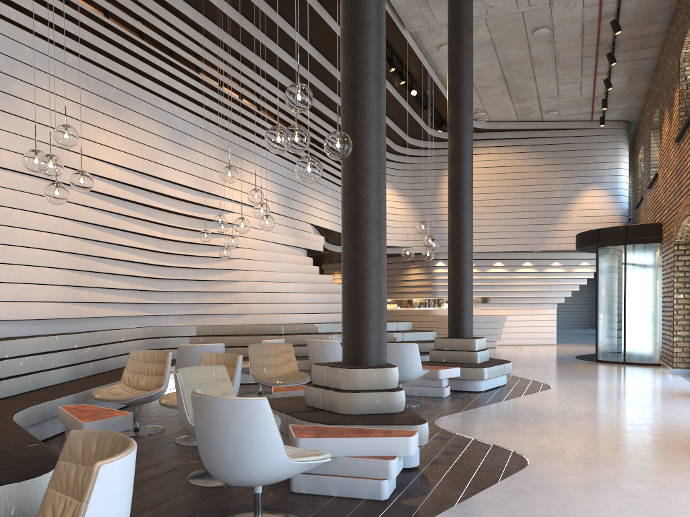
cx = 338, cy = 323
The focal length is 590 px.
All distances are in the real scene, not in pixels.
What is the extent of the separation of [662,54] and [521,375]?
7.10m

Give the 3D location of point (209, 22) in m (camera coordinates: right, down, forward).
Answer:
(-1.87, -4.39, 8.69)

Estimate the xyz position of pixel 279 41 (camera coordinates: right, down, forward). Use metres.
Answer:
(-0.97, -4.66, 9.82)

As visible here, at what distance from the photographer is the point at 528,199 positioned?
16.3m

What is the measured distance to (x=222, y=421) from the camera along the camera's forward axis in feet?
9.46

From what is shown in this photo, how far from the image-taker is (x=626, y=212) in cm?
1608

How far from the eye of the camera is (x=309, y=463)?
9.97ft

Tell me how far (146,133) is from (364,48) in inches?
149

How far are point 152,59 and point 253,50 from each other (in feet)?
8.61

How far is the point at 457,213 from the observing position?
886 centimetres

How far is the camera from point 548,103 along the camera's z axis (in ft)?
47.7

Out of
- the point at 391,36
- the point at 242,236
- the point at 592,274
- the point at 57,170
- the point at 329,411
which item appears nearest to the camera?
the point at 57,170

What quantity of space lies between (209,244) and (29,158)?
5.08 m

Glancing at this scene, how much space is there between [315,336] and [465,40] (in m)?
5.10

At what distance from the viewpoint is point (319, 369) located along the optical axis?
193 inches

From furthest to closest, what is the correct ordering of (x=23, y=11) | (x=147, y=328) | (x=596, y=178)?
(x=596, y=178)
(x=147, y=328)
(x=23, y=11)

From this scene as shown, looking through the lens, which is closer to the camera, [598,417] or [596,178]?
[598,417]

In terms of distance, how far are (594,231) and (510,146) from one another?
4.92m

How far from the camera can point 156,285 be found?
8667 millimetres

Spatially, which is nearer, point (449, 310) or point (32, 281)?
point (32, 281)

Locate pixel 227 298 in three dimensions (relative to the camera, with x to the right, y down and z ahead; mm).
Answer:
(-1786, -390, 9585)

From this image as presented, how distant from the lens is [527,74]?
12.7m
